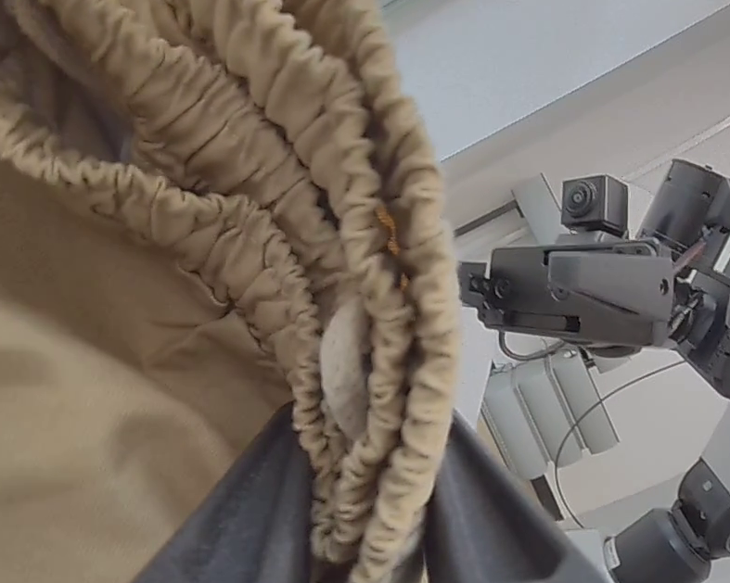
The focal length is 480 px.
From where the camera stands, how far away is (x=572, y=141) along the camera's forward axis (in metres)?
2.372

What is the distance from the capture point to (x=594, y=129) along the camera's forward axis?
2323mm

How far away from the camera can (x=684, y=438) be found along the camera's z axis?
235.5cm

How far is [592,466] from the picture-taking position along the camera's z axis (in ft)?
8.265

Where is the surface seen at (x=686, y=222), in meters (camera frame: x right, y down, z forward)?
(0.197, -0.032, 0.261)

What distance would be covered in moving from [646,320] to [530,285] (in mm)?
68

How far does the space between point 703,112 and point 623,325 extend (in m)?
2.729

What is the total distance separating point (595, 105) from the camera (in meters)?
2.141

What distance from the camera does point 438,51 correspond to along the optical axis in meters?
1.826

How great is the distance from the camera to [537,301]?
25.6 cm

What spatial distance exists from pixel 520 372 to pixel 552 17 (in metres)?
1.654

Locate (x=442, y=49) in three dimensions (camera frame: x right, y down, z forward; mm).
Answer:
(336, -997, 1819)

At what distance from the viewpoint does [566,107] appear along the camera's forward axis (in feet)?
6.380

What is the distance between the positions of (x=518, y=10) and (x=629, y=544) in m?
1.927

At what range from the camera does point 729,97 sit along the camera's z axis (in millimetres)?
2072

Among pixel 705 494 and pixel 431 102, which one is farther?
pixel 431 102

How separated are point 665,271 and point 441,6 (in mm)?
1984

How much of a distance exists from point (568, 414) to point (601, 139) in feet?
4.677

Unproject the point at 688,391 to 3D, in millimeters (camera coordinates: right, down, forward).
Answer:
(1672, 608, 2299)
